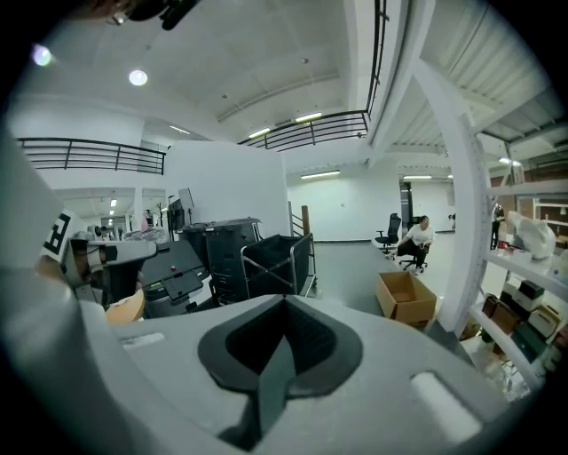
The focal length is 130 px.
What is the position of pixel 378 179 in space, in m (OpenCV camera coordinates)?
(2.957, -1.535, 3.638)

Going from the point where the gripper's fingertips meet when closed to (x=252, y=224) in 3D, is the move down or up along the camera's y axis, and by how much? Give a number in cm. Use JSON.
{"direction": "up", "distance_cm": 9.6}

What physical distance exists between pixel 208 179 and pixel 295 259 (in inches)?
92.88

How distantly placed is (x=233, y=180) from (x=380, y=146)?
9.852 ft

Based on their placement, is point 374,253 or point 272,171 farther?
point 374,253

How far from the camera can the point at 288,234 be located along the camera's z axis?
196.3 cm

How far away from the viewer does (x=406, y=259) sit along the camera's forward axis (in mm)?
2606

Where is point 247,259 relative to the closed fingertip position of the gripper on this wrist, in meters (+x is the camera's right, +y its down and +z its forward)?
(-0.335, 0.222, 1.045)

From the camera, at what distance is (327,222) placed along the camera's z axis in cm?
442.9

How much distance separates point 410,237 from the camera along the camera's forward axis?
7.305ft

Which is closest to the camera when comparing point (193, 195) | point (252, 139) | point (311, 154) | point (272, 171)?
point (272, 171)

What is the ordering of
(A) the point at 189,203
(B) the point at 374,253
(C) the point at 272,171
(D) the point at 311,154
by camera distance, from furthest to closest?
(D) the point at 311,154, (B) the point at 374,253, (A) the point at 189,203, (C) the point at 272,171

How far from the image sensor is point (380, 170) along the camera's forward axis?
357.3 centimetres

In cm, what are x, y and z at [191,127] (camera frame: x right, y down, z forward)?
(-371.1, -395.8, 388.1)

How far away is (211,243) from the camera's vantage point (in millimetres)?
1385

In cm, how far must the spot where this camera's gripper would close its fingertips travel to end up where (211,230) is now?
141.3

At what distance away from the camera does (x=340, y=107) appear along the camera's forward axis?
4.46 meters

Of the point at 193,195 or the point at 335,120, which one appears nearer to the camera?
the point at 193,195

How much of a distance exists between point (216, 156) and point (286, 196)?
162.2 cm

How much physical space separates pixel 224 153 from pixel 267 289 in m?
2.38

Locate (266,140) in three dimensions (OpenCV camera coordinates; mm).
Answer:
(-564, -2600, 3564)

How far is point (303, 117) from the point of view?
515.1cm

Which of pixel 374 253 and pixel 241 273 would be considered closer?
pixel 241 273

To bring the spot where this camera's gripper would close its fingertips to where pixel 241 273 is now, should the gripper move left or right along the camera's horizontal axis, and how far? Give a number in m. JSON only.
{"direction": "left", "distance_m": 0.440}

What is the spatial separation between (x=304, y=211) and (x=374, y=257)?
2.00 meters

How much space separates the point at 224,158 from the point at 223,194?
67.1 centimetres

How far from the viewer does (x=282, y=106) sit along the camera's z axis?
15.352ft
